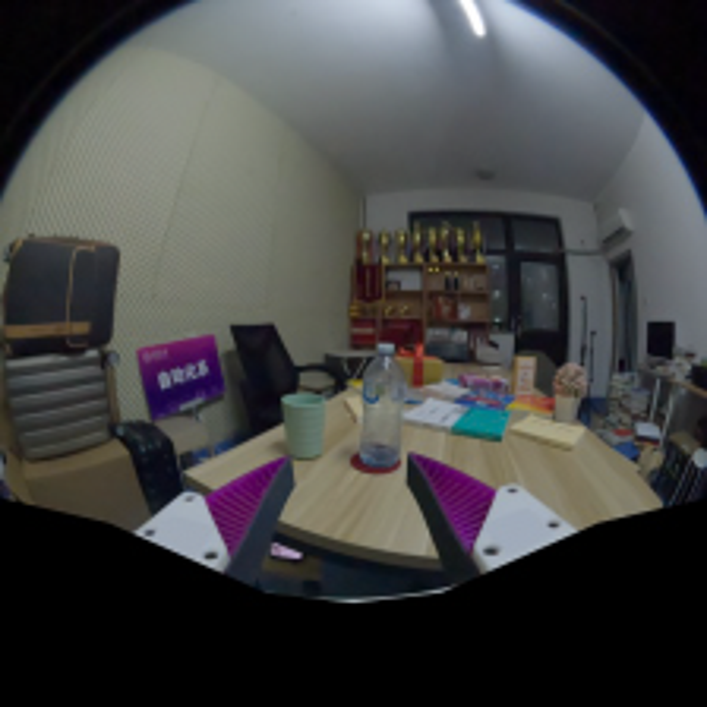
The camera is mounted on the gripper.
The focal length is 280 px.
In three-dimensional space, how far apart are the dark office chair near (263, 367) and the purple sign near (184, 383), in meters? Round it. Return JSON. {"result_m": 0.55}
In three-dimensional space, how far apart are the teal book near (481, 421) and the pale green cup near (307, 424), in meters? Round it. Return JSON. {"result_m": 0.45}
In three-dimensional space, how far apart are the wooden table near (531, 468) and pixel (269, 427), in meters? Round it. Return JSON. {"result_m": 1.44}
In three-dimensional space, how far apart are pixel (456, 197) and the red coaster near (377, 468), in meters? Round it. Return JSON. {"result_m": 3.95}
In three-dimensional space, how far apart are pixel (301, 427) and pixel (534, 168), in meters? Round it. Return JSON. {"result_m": 3.73}
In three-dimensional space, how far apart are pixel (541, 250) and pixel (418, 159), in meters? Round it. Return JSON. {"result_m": 2.10}
